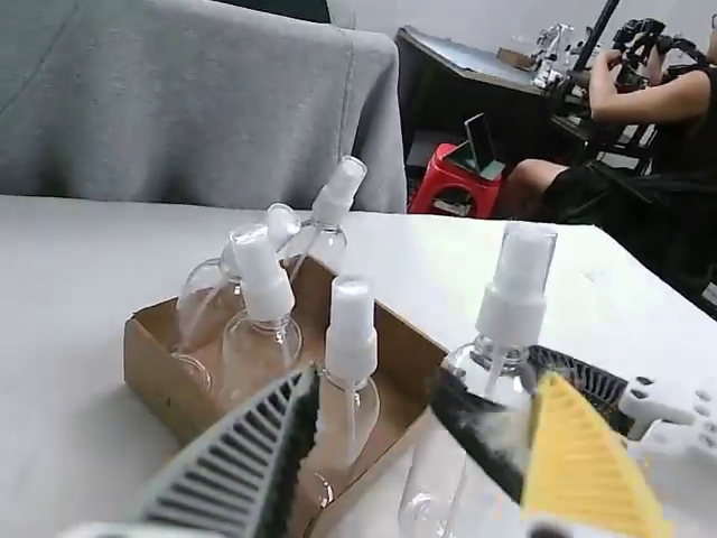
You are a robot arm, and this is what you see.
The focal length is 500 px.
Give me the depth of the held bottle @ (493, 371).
181 mm.

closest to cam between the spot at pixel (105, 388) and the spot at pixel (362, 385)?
The spot at pixel (362, 385).

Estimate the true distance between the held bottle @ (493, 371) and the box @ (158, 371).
188 mm.

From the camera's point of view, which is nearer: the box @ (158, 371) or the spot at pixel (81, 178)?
The box @ (158, 371).

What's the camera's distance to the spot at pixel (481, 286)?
524 mm.

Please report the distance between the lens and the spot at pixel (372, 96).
522 mm.

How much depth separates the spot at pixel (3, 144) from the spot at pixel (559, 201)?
1165 mm.

